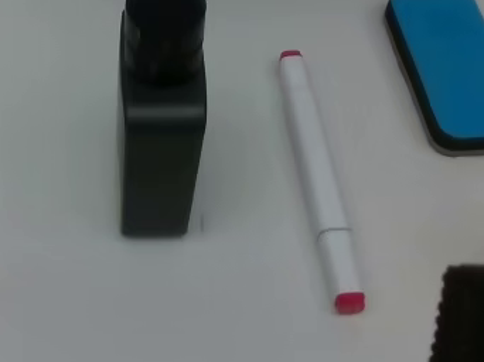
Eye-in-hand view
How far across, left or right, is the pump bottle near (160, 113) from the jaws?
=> right: 14 mm
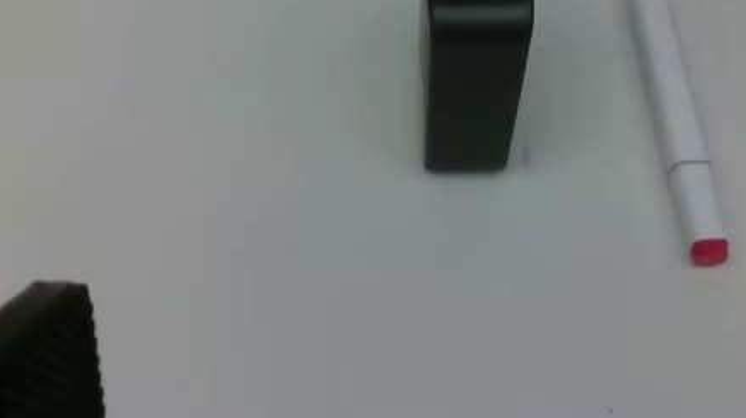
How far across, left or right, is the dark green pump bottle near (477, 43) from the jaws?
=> right: 17 mm
